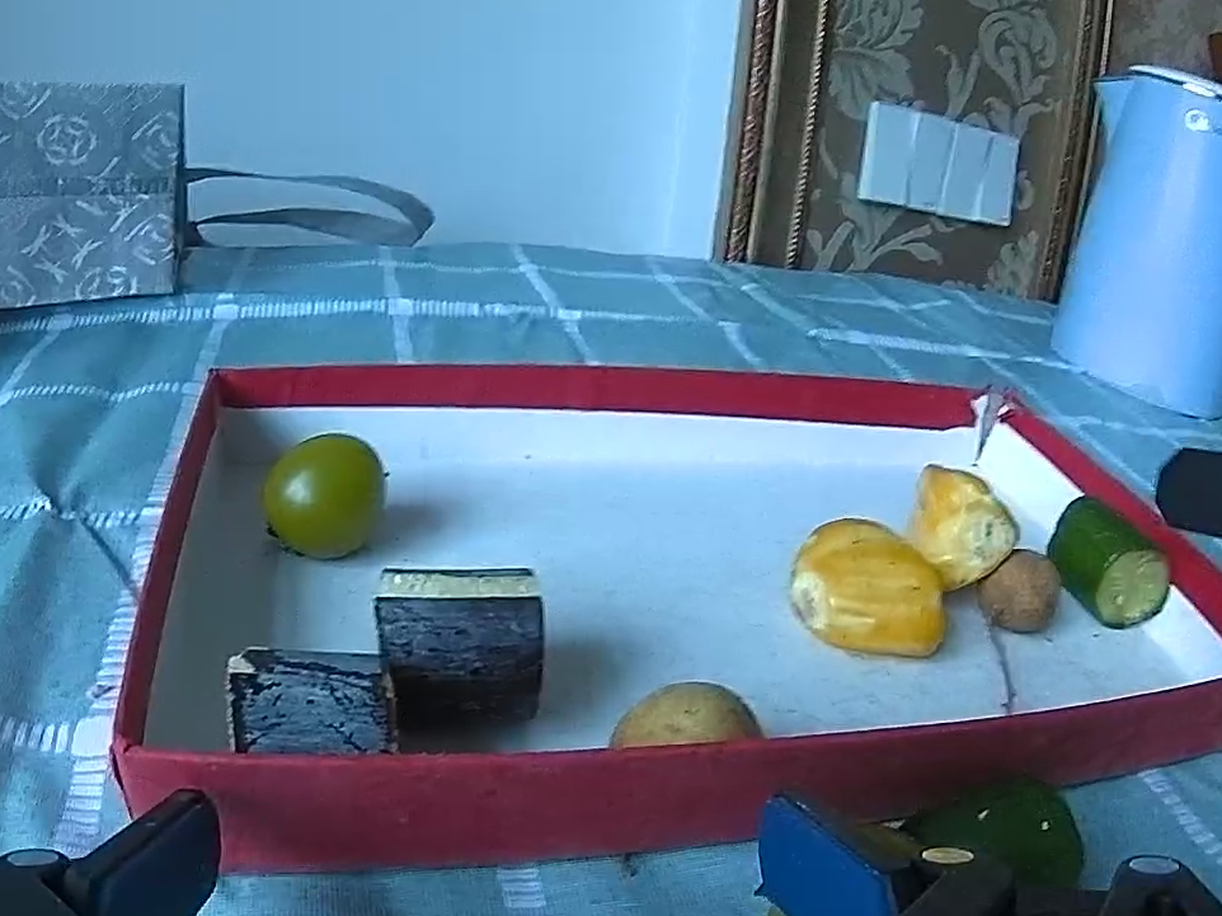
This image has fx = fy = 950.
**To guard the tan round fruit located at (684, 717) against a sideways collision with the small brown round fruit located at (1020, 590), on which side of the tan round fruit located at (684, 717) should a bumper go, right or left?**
right

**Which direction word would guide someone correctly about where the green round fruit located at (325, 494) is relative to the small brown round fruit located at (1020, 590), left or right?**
left

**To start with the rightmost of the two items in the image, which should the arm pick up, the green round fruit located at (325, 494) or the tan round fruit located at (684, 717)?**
the tan round fruit

